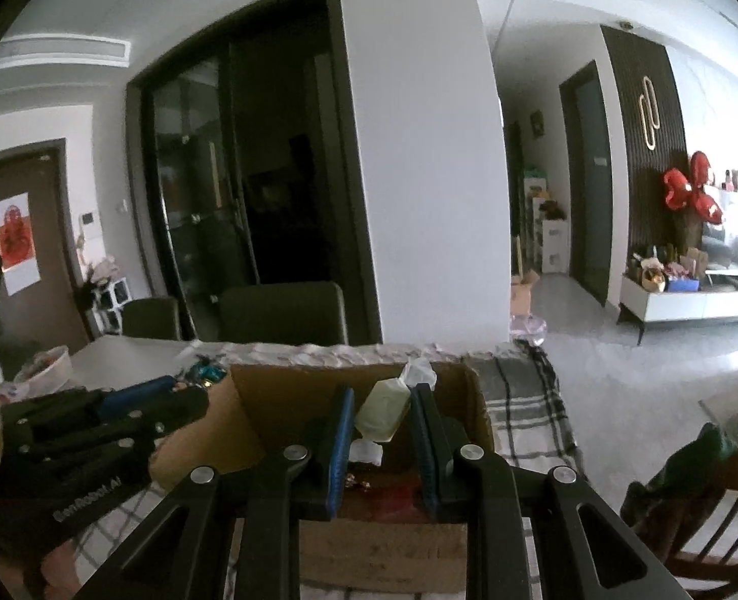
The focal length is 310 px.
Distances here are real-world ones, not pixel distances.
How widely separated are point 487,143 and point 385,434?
123.6 centimetres

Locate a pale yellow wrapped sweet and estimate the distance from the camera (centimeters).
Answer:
(384, 407), 11.5 centimeters

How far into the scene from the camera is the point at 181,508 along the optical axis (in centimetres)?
5.3

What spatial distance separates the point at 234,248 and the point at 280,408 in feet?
5.01

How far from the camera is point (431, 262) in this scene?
1.27 meters

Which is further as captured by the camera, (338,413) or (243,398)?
(243,398)

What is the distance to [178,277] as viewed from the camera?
1751 mm

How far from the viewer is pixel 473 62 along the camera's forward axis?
3.052 ft

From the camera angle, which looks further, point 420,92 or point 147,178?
point 147,178

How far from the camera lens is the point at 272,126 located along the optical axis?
4.465ft

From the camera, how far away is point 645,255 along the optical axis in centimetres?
153.1

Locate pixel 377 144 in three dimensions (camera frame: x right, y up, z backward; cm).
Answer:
(2.7, 62.2, -114.3)

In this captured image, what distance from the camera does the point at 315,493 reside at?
6.6 cm

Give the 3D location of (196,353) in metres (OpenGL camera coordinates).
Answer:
(-0.411, -0.125, -0.655)

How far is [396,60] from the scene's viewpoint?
991mm

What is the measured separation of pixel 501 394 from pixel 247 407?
334 millimetres

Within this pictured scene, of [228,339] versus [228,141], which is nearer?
[228,339]

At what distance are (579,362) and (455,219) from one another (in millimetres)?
1129
